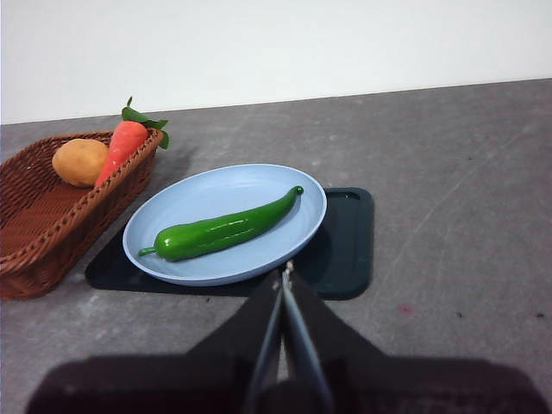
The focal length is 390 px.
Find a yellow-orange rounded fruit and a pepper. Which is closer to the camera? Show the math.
Yellow-orange rounded fruit: pixel (78, 161), depth ≈ 48.2 cm
Pepper: pixel (188, 241), depth ≈ 34.9 cm
Depths: 34.9 < 48.2
Closer: pepper
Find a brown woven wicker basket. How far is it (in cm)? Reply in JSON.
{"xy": [31, 230], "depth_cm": 43.8}
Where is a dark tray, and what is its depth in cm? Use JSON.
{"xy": [334, 263], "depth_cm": 33.7}
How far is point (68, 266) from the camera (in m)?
0.376
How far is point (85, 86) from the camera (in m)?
0.797
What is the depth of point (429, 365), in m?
0.057
